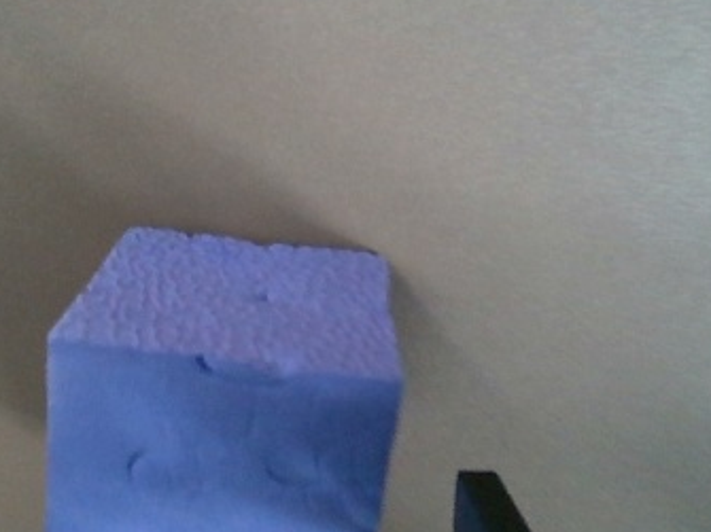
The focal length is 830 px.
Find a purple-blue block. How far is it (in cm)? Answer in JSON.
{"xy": [223, 371], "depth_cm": 12.4}
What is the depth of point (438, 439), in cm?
19.6
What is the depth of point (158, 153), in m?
0.182
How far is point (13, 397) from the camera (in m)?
0.203
